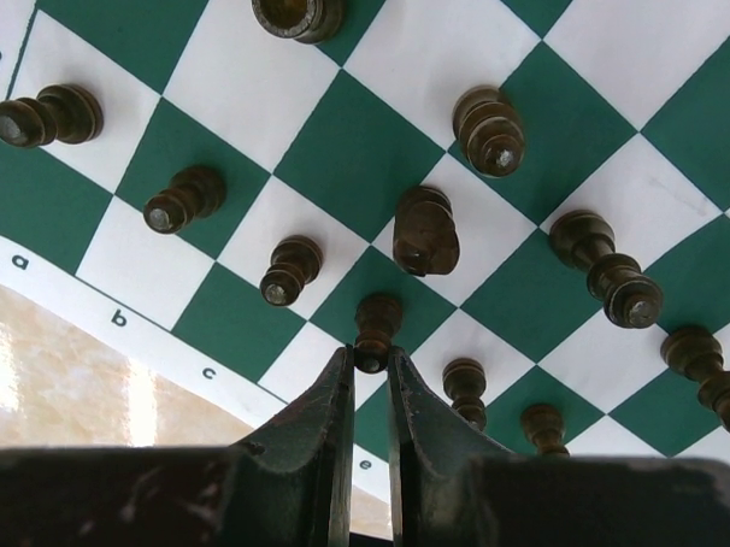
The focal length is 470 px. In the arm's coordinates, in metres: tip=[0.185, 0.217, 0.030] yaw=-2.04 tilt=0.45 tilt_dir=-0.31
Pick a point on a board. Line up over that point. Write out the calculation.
Board: at (641, 96)
Spot straight below the gripper: (373, 357)
Error right in the picture: about 0.071 m
Error up in the picture: about 0.076 m
Picture right, in the arm's axes = (cos(yaw), sin(yaw)) = (cos(-2.04), sin(-2.04)) = (-0.452, -0.892)
Picture up, in the arm's axes = (-sin(yaw), cos(yaw)) = (0.892, -0.452)
Move = error right * picture right + error up * picture up = 0.071 * (-0.452, -0.892) + 0.076 * (0.892, -0.452) = (0.036, -0.098) m
Target = tip + move = (0.185, 0.217) + (0.036, -0.098) = (0.221, 0.119) m
Length of the move = sqrt(0.036^2 + (-0.098)^2) = 0.104 m
Lined up to begin with (within 0.02 m)? 0.104 >= 0.02, so no
